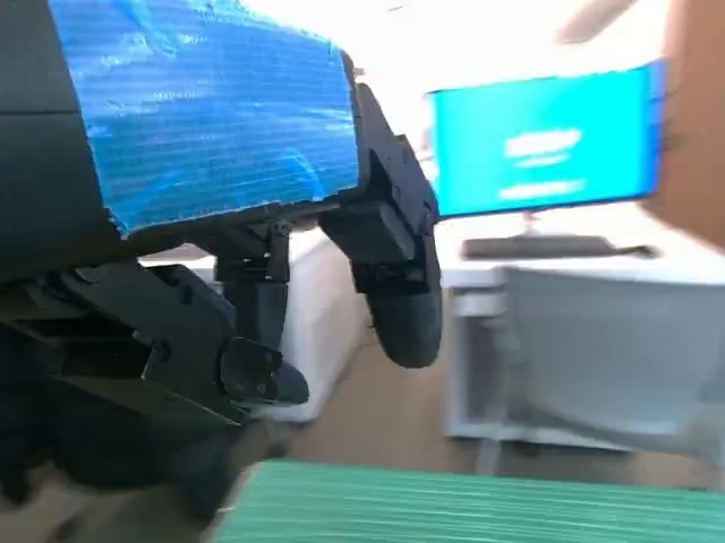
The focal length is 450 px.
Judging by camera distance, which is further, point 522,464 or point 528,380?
point 522,464

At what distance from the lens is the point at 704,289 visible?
0.83 m

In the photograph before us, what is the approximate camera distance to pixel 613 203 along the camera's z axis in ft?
3.79

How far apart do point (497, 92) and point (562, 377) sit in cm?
70.1

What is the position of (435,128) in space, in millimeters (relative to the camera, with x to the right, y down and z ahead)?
(189, -372, 1127)

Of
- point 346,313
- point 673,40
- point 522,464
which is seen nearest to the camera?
point 522,464

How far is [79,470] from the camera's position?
1.09m

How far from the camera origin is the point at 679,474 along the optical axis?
4.282 feet

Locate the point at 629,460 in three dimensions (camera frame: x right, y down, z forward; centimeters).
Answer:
(83.8, 58.4, 137.4)

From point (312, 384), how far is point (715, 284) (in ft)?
4.15

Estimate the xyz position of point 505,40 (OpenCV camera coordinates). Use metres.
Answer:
(1.144, -1.855, 3.483)

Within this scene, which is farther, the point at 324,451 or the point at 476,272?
the point at 324,451

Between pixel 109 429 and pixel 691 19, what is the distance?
12.220ft

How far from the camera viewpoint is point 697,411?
903 mm

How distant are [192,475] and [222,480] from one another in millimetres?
88

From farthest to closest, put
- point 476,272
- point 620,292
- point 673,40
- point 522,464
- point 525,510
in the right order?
point 673,40, point 522,464, point 476,272, point 620,292, point 525,510

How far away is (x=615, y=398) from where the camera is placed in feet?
3.17

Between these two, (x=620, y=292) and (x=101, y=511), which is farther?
(x=101, y=511)

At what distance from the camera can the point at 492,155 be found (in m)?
1.14

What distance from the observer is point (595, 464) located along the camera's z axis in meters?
1.37

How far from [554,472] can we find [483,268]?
0.73 m

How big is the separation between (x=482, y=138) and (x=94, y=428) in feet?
3.88

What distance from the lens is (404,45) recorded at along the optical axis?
3.44m
